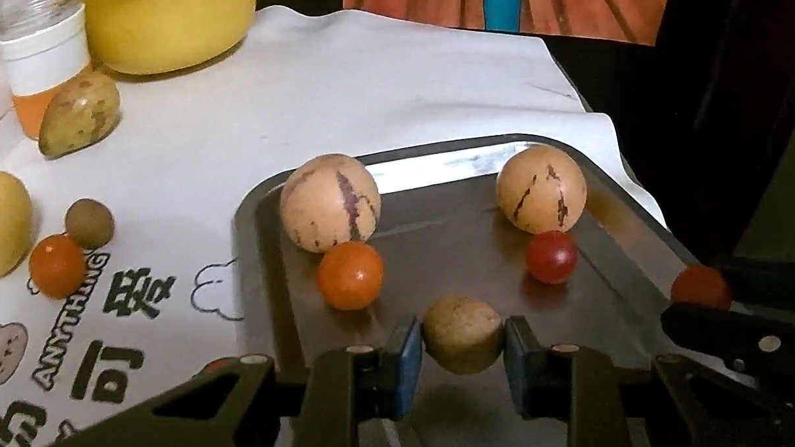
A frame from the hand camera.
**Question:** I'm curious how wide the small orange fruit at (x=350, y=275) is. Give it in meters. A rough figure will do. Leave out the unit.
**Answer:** 0.03

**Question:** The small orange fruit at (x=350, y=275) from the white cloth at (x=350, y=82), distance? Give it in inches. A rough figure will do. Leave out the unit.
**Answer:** 10

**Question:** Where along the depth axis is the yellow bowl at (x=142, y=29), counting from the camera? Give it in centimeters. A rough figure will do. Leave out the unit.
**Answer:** 32

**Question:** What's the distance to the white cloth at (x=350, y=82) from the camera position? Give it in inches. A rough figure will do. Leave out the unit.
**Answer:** 15

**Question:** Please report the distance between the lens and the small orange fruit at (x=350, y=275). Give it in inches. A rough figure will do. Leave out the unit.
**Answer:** 7

